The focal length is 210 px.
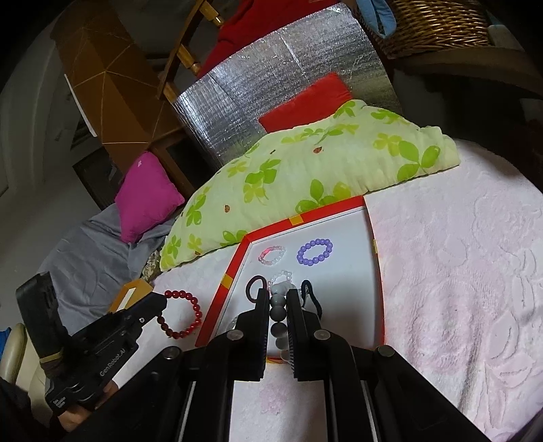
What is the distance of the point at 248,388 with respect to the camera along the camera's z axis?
215 millimetres

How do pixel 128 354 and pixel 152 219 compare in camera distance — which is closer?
pixel 128 354

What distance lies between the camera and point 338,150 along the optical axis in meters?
0.370

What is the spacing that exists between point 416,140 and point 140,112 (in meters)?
1.174

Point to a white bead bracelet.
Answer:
[279, 316]

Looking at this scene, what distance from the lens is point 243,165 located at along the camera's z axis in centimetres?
56.1

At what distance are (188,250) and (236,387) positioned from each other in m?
0.437

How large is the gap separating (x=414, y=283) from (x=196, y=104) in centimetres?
113.7

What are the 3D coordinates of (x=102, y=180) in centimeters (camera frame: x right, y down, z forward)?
(-373.1, -127.1, 322.0)

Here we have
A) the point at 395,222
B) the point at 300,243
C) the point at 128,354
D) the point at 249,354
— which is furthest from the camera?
the point at 300,243

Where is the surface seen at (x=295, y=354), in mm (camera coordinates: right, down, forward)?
(8, 44, 72)

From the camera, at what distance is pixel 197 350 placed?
2.92 inches

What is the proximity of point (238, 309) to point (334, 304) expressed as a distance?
0.540 feet

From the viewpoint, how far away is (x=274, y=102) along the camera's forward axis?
2.616 ft

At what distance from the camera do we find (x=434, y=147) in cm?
28.3

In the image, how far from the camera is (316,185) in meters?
0.397

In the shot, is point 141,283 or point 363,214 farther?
point 141,283

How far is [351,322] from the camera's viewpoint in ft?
0.708
